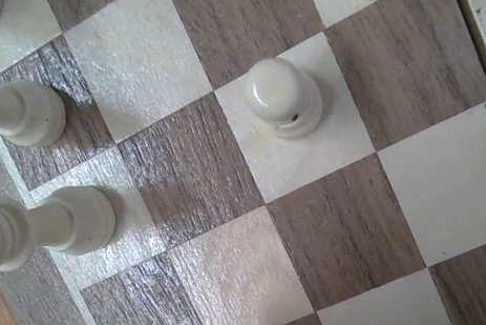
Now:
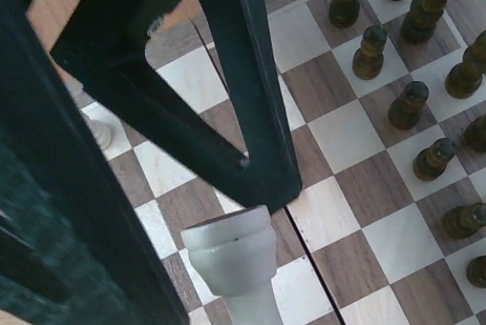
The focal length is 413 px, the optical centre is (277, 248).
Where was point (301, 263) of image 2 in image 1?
[481, 119]
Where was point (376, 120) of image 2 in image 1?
out of view
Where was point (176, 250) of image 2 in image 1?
[210, 89]
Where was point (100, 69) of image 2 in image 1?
moved
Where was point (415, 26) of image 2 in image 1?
out of view
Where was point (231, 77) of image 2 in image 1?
moved
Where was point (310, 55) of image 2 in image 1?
out of view
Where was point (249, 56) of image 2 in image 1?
moved
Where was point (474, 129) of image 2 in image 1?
out of view
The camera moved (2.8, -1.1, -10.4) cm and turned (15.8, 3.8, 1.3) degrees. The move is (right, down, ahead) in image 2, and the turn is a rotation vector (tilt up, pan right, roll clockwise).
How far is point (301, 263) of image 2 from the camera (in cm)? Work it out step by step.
In image 1: (481, 119)
Lens distortion: small
Corrected for the turn = (481, 119) rotated by (-15.8, -3.8, -1.3) degrees = (438, 235)
Parallax in x = 438 − 301 = 137 px
Pixels from centre = 438 − 277 = 161 px
Depth = (focal length × move right − pixels from centre × move ahead) ÷ parallax = (413 × 2.8 − 161 × (-10.4)) ÷ 137 = (1156.4 − (-1674.4)) ÷ 137 = 2830.8 ÷ 137 = 20.7 cm
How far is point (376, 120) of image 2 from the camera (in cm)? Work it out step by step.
In image 1: out of view, so can't triangulate
Depth by eye ≈ 21.0 cm
